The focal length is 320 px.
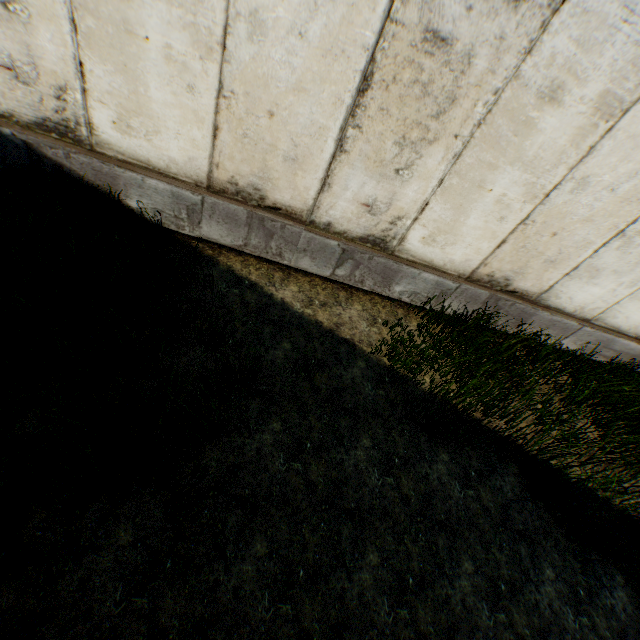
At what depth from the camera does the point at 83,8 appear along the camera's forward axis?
2639mm

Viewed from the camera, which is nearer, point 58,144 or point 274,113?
point 274,113

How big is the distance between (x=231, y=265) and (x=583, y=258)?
4771mm

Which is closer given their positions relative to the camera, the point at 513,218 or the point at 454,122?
the point at 454,122

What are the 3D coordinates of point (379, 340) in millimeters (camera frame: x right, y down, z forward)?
(821, 283, 4418)

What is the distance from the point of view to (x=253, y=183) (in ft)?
12.1

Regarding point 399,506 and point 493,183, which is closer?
point 399,506

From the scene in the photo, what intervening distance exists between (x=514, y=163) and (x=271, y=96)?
262 centimetres

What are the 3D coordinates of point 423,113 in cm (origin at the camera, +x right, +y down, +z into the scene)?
(101, -201, 312)

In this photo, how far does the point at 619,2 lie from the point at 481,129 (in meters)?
1.16

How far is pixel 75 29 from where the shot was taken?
108 inches

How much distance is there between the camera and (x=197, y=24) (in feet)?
8.82

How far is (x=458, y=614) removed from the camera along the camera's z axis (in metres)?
2.75

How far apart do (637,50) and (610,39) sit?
0.28 m

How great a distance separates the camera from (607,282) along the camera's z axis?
462 cm

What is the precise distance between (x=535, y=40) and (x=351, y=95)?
1.57m

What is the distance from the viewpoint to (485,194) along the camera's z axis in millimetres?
3703

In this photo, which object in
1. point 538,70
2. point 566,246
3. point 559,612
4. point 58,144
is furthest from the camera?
point 566,246

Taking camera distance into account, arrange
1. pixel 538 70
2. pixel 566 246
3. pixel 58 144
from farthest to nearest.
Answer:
pixel 566 246
pixel 58 144
pixel 538 70

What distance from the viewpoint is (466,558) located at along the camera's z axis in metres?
3.07

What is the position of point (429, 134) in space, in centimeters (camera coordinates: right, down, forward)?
(111, -189, 325)

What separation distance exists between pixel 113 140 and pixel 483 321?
17.2 ft

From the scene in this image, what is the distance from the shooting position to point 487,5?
100 inches
